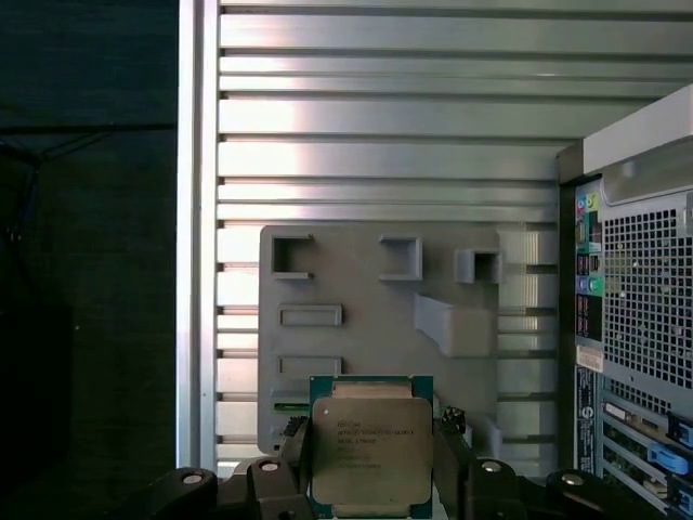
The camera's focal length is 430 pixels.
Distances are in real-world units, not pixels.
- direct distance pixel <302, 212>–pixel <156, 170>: 97.6 cm.
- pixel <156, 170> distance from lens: 120.7 cm.
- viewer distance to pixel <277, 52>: 39.6 cm.
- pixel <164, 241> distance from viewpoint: 120.5 cm.
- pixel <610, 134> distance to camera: 30.6 cm.
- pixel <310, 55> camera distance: 39.5 cm.
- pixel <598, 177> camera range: 34.2 cm.
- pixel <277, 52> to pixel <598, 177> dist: 30.0 cm.
